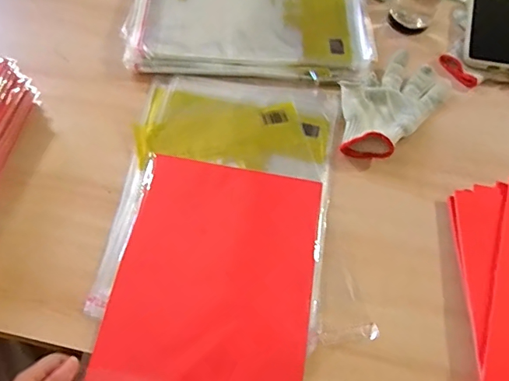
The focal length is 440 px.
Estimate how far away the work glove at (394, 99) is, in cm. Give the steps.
Edge pixels: (340, 90), (449, 90)
True size ≈ 14.7 cm
Apparent size = 449 − 340 = 109 px
Distance from the camera = focal length × true size ÷ apparent size = 440 × 14.7 ÷ 109 = 59.3 cm
